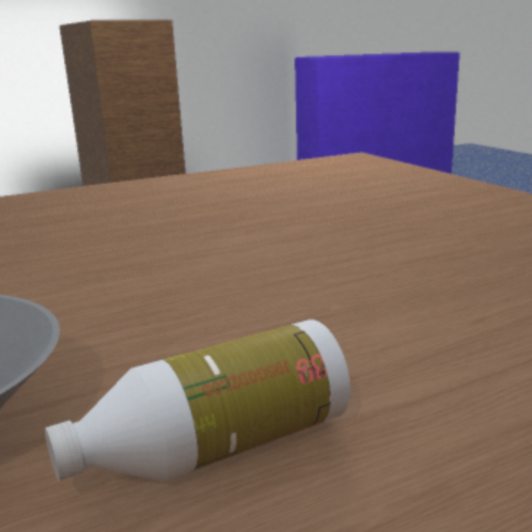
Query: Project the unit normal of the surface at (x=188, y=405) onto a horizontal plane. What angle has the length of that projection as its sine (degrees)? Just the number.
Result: 52
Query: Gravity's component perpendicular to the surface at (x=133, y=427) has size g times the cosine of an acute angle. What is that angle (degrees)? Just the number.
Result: 61
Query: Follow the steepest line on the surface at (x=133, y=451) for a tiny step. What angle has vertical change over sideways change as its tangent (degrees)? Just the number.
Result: 86
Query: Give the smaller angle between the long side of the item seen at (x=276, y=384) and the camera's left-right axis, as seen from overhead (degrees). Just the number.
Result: 29
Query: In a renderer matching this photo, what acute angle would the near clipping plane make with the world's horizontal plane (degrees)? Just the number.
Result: 71
